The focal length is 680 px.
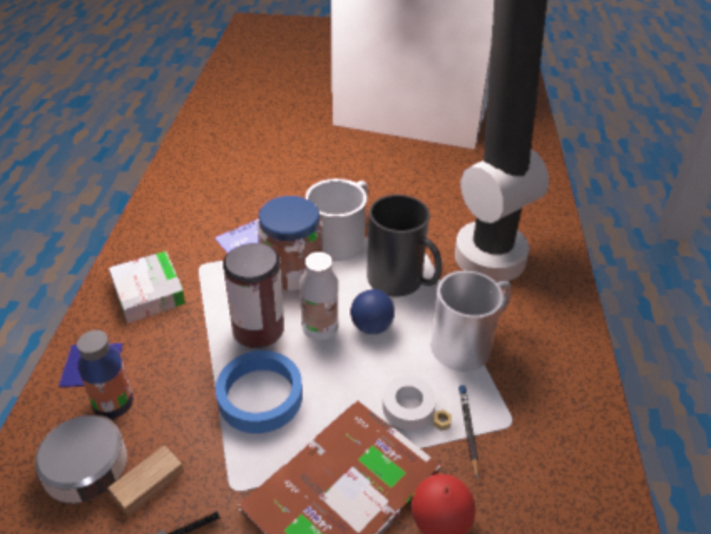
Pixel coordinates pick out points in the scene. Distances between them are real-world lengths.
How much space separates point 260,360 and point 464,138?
0.579 m

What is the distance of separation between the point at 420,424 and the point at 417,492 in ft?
0.348

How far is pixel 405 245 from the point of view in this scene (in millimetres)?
857

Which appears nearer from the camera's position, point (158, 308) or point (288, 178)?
point (158, 308)

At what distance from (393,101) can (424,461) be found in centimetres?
65.7

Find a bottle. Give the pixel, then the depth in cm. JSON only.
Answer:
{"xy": [104, 375], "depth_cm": 72.7}

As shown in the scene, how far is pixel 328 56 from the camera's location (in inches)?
56.67

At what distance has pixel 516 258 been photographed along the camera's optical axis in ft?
3.052

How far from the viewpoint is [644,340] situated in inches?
71.91

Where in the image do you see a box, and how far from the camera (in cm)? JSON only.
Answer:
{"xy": [148, 287], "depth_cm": 88.9}

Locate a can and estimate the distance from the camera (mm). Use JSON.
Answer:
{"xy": [255, 295], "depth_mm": 783}

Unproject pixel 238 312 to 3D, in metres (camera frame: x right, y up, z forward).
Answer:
(-0.137, -0.053, 0.808)

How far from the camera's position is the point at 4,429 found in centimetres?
76.4

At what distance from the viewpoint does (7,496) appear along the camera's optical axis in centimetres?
70.8

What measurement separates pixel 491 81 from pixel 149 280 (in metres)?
0.501

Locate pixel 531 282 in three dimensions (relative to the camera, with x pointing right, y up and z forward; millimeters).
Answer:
(243, -20, 948)

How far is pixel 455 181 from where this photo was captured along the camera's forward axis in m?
1.116

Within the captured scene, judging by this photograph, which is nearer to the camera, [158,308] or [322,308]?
[322,308]

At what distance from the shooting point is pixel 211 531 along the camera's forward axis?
686 millimetres
